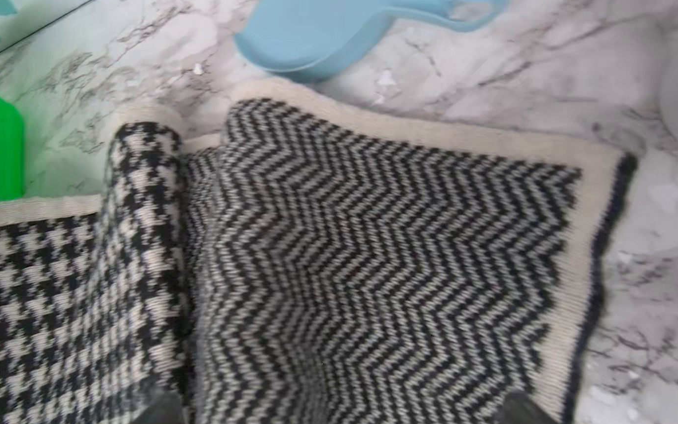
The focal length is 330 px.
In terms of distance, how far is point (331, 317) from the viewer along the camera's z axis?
0.627 ft

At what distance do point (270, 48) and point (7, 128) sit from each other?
0.325 meters

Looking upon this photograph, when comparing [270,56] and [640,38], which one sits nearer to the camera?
[640,38]

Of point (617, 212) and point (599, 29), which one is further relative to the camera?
point (599, 29)

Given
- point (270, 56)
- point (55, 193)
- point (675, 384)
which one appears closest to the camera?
point (675, 384)

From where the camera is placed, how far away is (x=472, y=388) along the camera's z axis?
17.5cm

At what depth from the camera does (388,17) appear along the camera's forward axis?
22.4 centimetres

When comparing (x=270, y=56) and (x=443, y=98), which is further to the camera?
(x=270, y=56)

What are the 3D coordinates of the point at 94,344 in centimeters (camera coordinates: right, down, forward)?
(-16.8, 8.5, 22.1)

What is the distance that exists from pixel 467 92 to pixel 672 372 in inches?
6.59

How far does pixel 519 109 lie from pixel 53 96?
488 mm

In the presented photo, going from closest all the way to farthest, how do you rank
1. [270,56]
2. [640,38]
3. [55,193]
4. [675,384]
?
1. [675,384]
2. [640,38]
3. [270,56]
4. [55,193]

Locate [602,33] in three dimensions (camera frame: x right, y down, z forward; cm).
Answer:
(14.8, -9.3, 19.2)

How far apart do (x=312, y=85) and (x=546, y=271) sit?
0.637 feet

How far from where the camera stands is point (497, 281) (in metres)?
0.181

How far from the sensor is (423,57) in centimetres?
22.9

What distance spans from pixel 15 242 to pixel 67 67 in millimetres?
246

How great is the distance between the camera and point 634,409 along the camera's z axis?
0.152m

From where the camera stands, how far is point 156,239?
20.3 cm

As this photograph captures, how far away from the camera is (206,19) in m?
0.318

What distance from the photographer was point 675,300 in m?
0.156

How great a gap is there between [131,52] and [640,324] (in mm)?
460

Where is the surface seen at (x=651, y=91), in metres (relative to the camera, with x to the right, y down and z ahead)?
(0.162, -0.058, 0.178)
